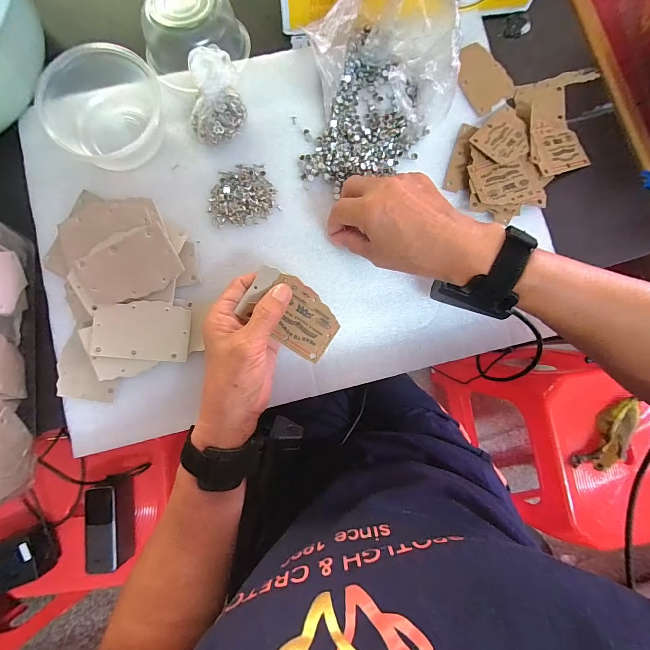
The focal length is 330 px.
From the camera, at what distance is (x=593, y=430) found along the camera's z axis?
59.9 centimetres

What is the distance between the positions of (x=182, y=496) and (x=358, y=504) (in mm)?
146

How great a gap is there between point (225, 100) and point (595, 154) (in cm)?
40.3

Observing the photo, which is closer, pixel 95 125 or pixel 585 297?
pixel 585 297

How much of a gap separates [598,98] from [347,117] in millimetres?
298

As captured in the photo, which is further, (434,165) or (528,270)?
(434,165)

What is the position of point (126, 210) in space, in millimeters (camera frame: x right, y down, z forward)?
(-192, -110, 316)

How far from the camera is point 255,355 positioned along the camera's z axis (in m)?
0.254

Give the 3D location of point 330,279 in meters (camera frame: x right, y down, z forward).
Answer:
(0.006, -0.046, 0.336)

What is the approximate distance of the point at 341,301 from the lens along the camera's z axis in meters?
0.334

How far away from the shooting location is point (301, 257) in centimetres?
33.8

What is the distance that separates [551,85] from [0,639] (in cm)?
146.6

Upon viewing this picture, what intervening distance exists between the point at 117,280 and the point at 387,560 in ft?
1.040

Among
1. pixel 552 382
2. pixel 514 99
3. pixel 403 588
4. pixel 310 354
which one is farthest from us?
pixel 552 382

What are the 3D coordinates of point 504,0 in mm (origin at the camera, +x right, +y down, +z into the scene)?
(202, -365, 367)

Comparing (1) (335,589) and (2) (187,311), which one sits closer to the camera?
(1) (335,589)

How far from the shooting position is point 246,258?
13.33 inches

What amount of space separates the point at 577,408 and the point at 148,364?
0.712 metres

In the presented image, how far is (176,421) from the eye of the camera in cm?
32.2

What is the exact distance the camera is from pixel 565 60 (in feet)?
1.251

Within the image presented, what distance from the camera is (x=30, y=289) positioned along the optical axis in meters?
0.338

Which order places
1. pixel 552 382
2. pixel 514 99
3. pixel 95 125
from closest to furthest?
pixel 95 125, pixel 514 99, pixel 552 382

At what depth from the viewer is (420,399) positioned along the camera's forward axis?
48.5cm
